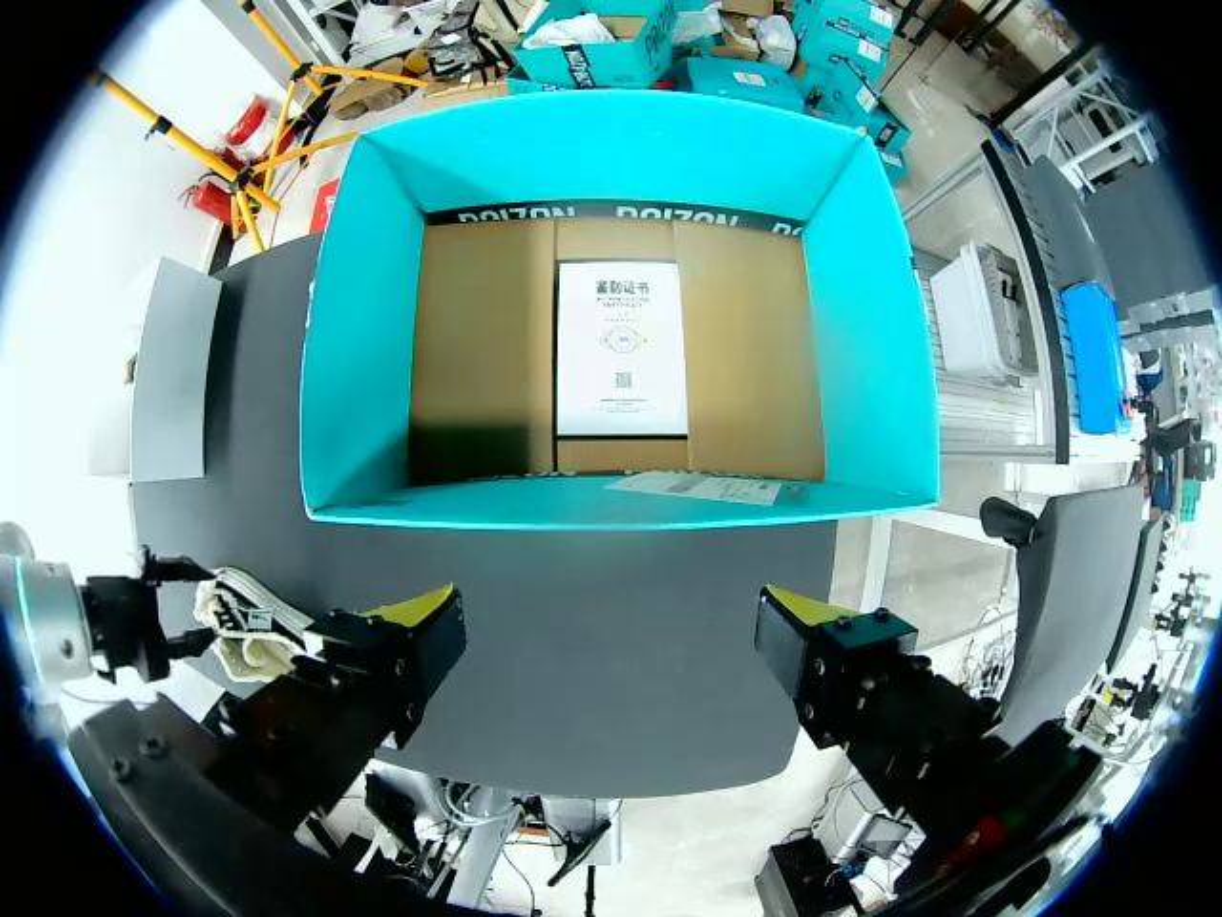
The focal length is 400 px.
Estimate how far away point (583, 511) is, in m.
0.216
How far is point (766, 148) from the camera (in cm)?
23.0
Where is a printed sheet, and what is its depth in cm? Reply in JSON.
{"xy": [621, 344], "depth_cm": 34.7}
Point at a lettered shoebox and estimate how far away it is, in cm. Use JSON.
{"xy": [365, 325], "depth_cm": 25.5}
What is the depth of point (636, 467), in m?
0.349
